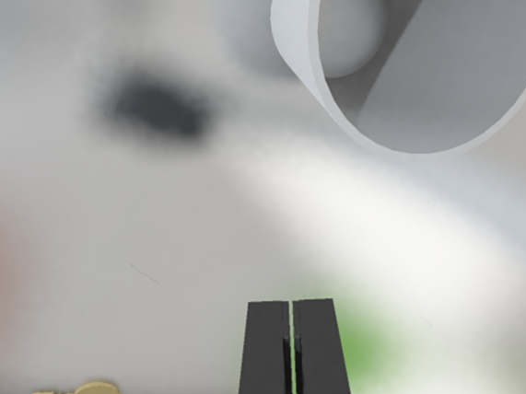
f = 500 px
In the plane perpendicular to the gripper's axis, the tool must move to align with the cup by 0.056 meters right and 0.063 meters up.
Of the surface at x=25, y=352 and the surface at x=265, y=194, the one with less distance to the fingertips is the surface at x=265, y=194.
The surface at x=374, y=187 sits 0.150 meters from the gripper's fingertips.
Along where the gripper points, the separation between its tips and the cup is 0.103 meters.
